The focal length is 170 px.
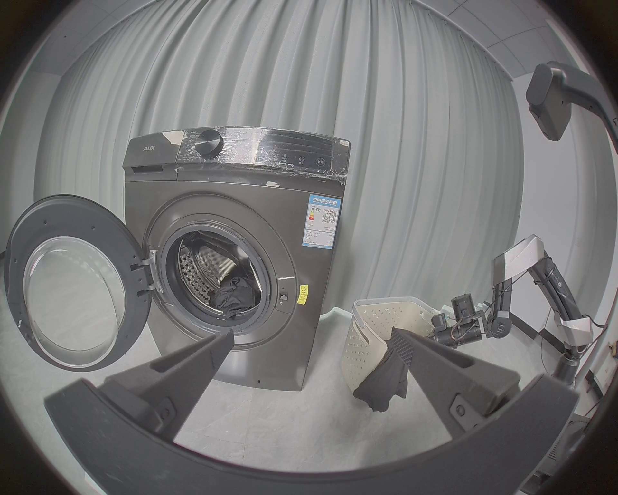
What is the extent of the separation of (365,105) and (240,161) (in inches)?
33.29

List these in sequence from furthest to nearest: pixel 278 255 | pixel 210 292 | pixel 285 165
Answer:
pixel 210 292, pixel 278 255, pixel 285 165

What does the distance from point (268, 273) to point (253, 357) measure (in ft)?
1.00

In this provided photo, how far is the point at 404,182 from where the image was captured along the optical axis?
0.88 metres

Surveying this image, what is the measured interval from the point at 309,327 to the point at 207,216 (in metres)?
0.38

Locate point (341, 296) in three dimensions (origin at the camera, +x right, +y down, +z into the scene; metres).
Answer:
(0.220, 0.337, 1.096)

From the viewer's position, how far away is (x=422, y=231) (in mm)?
960

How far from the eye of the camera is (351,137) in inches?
30.42

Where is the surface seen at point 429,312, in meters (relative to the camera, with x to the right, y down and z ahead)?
(0.544, 0.293, 0.618)

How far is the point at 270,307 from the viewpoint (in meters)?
0.41

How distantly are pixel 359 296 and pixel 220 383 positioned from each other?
0.90 metres

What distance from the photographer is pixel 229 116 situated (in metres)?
0.70

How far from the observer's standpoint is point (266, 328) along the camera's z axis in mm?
425

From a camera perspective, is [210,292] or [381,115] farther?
[381,115]

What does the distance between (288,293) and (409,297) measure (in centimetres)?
63.3

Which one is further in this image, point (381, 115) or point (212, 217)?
point (381, 115)

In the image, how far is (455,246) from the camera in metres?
1.03

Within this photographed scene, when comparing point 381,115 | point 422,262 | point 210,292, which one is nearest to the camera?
point 210,292

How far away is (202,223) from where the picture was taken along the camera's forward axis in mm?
343

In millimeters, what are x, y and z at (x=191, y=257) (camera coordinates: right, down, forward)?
(-494, 43, 618)

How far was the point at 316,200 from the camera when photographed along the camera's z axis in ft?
1.10

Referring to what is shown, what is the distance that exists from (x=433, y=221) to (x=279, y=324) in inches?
42.69

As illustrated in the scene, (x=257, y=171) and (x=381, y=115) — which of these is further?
(x=381, y=115)
